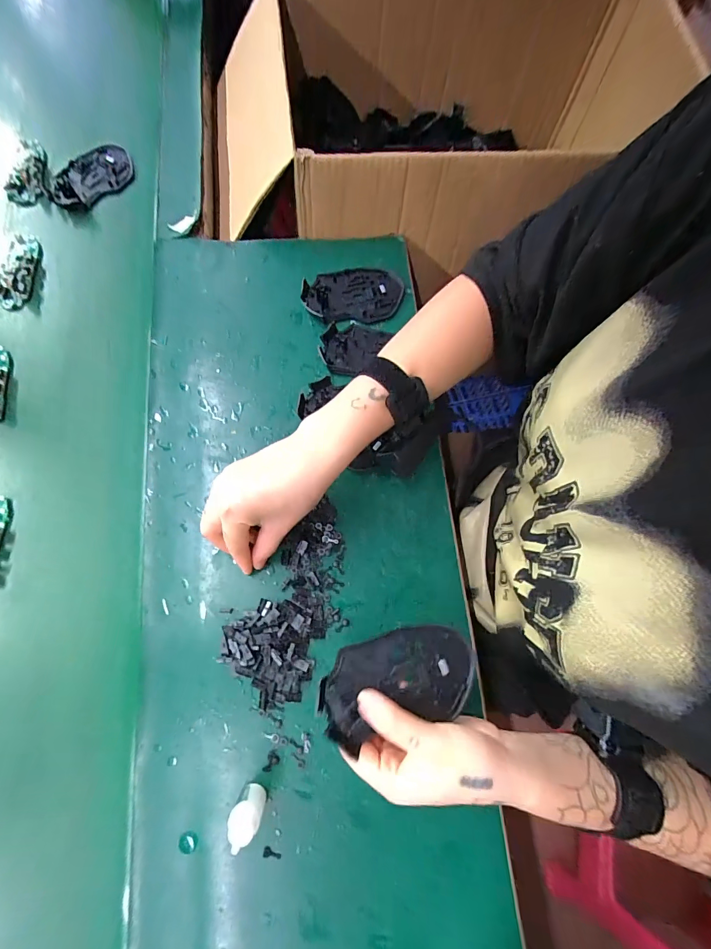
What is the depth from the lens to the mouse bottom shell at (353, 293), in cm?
43.7
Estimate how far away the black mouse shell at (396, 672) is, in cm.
27.3
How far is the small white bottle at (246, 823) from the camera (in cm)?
28.0
